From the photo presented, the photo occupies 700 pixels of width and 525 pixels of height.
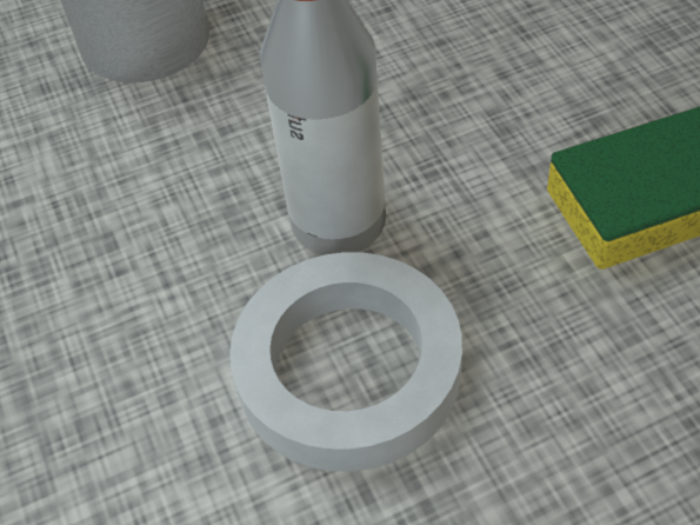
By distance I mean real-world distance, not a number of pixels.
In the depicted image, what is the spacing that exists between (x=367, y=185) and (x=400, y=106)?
122mm

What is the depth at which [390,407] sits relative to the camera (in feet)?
1.54

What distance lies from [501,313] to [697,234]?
0.12 metres

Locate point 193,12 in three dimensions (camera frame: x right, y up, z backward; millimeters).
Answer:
(-100, 161, -645)

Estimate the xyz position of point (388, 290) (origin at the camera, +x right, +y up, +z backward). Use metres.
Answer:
(0.020, -0.014, -0.510)

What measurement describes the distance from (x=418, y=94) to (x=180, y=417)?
0.855 feet

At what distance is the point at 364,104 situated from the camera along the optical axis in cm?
47.8

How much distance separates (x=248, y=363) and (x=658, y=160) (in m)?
0.25

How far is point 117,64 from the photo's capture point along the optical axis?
0.65 meters

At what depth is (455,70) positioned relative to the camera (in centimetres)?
64.4

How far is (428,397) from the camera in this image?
0.47 metres

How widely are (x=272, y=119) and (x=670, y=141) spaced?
22.6cm

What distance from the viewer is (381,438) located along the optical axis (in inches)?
18.07

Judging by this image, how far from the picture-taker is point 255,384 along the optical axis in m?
0.48

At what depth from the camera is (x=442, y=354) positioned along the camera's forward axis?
0.48 m

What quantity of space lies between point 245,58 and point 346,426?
300mm

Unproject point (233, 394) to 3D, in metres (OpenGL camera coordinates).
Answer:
(-0.059, -0.068, -0.507)

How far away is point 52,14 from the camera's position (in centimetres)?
70.4
